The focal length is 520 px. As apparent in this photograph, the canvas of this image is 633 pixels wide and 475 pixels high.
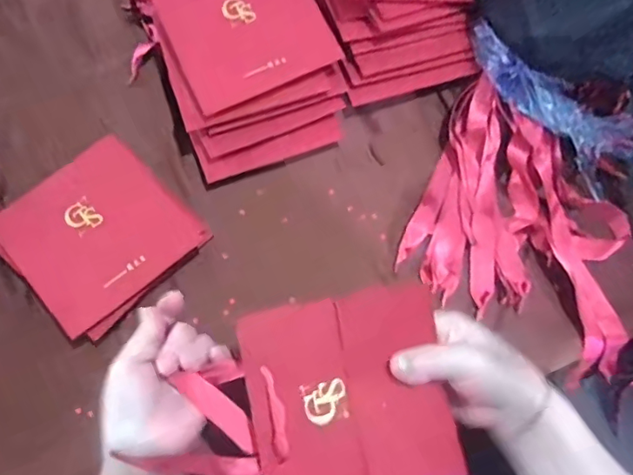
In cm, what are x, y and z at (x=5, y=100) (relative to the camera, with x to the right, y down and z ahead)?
(-32.6, -14.2, 52.8)

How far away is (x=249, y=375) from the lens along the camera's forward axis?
0.338 m

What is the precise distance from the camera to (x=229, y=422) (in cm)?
34.5

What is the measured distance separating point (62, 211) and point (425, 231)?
333 millimetres

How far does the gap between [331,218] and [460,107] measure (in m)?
0.171

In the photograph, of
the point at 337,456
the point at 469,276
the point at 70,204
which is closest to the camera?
the point at 337,456

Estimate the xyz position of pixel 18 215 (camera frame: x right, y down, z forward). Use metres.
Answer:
(-0.264, -0.019, 0.434)

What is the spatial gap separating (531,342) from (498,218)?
0.119 m

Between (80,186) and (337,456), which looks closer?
(337,456)

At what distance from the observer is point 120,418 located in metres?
0.321

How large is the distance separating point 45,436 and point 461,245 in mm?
428

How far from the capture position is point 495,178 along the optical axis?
0.527 metres

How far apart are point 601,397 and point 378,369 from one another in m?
0.735

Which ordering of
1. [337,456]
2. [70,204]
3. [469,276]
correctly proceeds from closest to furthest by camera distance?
[337,456] → [70,204] → [469,276]

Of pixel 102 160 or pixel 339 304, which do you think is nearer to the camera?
pixel 339 304

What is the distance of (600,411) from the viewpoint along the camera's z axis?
92.2cm

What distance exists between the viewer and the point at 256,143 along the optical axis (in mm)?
507

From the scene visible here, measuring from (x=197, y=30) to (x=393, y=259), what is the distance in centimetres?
28.3

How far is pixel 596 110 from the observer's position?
52.6 cm

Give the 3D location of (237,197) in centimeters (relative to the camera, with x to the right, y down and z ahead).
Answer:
(-7.9, -3.7, 50.4)

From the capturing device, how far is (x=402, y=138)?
54.2cm

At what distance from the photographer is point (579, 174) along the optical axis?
0.531 meters
